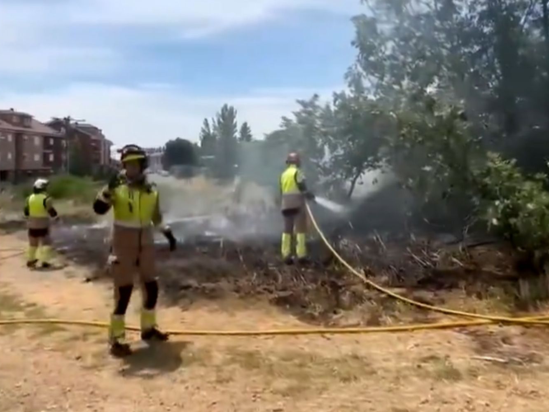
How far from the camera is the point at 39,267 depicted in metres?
9.38

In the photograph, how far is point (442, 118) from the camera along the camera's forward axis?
760cm

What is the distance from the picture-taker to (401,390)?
4.11 metres

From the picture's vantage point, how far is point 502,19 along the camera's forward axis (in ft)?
33.5

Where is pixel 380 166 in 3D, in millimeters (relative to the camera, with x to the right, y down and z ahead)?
(1807, -668, 10557)

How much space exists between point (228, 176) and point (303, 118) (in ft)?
14.2

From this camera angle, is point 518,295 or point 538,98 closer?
point 518,295

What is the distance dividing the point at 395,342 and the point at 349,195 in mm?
6745

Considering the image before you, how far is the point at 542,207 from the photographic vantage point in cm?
652

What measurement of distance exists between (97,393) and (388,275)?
4.05 metres

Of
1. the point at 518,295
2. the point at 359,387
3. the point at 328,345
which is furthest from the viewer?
the point at 518,295

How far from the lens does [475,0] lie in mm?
10326

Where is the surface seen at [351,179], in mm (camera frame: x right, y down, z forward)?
(1403, -474, 11255)

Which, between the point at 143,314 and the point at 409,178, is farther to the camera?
the point at 409,178

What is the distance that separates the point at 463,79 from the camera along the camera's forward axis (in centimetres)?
990

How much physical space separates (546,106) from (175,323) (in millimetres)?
7358

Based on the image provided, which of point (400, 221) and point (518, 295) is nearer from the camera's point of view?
point (518, 295)

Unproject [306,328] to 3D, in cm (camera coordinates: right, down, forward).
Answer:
(29, 110, 560)

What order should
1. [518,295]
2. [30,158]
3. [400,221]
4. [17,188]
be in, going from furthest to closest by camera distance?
[30,158]
[17,188]
[400,221]
[518,295]

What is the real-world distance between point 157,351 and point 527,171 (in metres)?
6.60

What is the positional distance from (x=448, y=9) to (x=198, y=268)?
5907 millimetres

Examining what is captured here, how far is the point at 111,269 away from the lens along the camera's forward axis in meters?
5.14

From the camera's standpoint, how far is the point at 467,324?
545 centimetres
